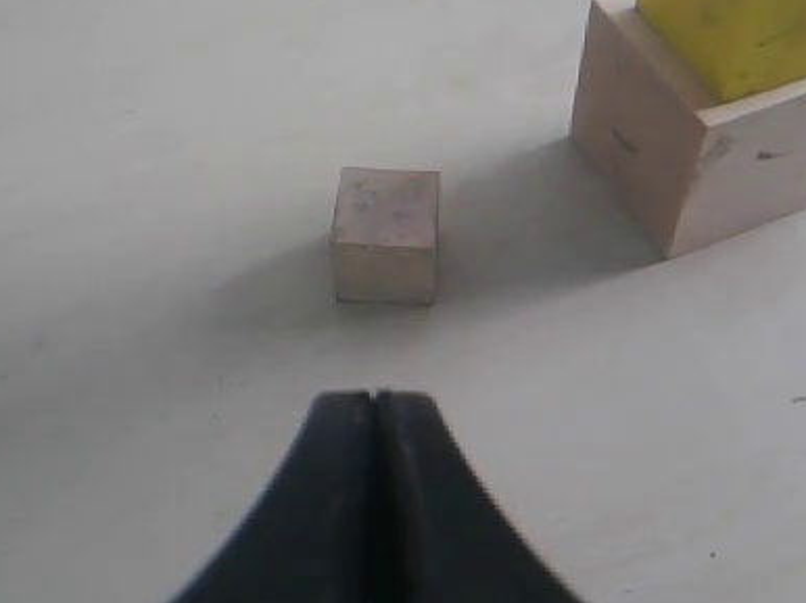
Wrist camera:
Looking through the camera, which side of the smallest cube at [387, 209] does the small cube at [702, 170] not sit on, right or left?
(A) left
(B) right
A
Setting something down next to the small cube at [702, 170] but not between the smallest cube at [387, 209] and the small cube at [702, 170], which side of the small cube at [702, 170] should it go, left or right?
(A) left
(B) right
B
